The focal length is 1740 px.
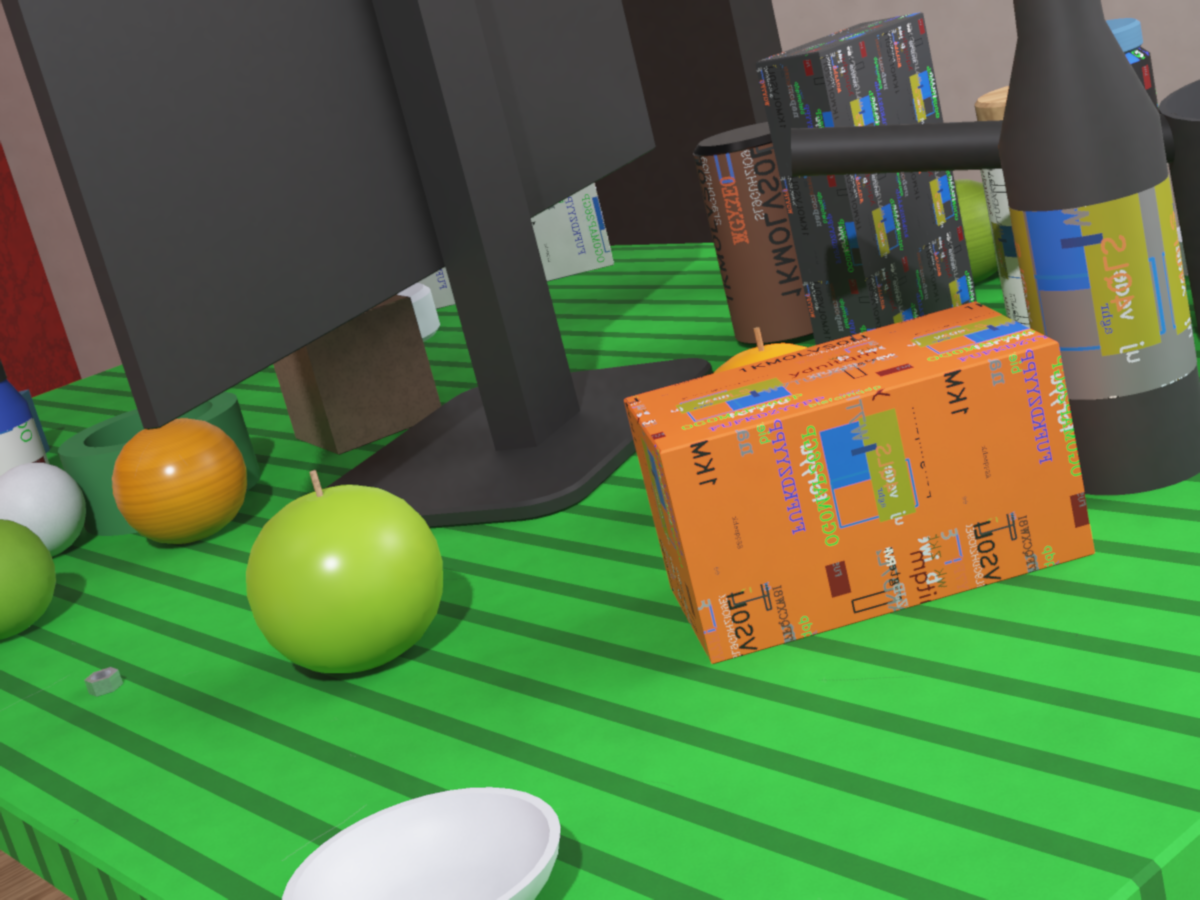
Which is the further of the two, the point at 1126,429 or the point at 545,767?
the point at 1126,429

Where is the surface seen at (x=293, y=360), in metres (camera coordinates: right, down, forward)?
(-0.182, -0.053, 1.038)

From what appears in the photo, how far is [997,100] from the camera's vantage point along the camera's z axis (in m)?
0.88

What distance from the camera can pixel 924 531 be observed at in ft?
2.03

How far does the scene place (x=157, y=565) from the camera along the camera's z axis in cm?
90.4

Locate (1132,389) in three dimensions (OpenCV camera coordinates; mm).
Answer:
(202, -23, 662)

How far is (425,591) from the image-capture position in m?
0.68

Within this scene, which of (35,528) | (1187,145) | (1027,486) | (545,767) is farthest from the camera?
(35,528)

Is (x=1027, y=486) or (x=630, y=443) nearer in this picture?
(x=1027, y=486)

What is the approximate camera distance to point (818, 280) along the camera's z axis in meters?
0.94

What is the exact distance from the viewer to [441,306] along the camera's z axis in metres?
1.39

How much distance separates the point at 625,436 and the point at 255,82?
254mm

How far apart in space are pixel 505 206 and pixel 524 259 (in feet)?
0.10

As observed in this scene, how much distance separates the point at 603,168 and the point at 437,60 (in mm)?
227

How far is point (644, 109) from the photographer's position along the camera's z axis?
1.12 meters

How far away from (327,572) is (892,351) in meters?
0.23

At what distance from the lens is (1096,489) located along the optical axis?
68.2 cm
